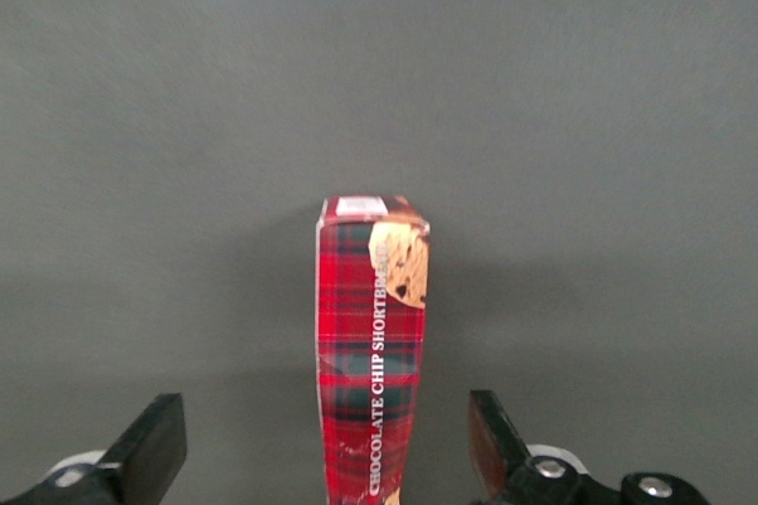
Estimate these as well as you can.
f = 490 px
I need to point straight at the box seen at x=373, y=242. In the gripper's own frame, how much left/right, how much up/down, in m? 0.017m to the right; 0.048m up
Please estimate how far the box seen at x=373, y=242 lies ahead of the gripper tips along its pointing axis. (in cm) approx. 1.6cm
